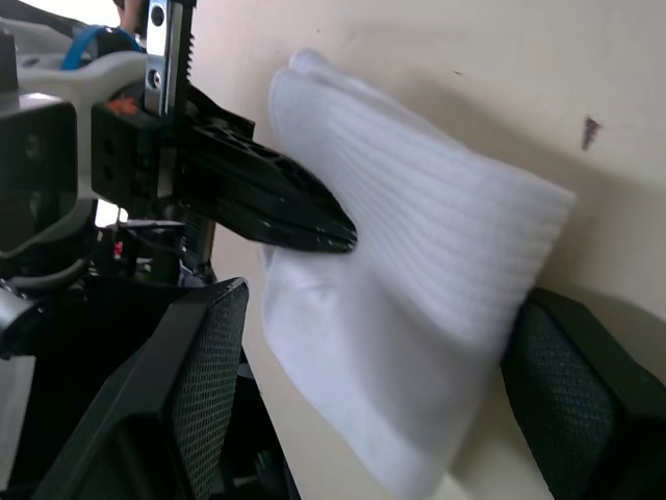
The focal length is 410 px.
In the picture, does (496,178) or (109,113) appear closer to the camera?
(496,178)

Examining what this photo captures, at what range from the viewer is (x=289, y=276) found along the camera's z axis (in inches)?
5.77

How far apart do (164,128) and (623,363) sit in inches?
5.63

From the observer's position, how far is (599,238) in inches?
3.05

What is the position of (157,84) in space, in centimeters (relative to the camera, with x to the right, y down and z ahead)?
(-6.0, -5.7, 13.8)

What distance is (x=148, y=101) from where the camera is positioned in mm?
142

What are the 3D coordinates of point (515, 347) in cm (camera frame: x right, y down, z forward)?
(3.7, 1.9, 8.1)

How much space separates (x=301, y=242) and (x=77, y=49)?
0.402ft

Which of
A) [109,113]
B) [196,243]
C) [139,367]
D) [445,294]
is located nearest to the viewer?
[139,367]

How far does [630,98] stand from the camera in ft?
0.253

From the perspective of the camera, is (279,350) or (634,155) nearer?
(634,155)

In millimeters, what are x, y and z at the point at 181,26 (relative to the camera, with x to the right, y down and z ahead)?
(-49, -73, 132)

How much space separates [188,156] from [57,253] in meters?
0.203

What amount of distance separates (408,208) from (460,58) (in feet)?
0.161

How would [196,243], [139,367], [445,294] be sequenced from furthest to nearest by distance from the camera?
[196,243]
[445,294]
[139,367]

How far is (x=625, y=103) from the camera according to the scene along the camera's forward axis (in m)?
0.078

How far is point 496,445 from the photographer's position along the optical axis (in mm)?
87

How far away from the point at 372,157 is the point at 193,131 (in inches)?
2.91

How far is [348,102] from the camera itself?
0.119m

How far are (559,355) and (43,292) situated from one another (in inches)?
13.38

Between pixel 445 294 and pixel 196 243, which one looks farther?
pixel 196 243

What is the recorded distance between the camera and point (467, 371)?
3.31 inches

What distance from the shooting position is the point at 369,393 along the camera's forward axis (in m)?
0.099
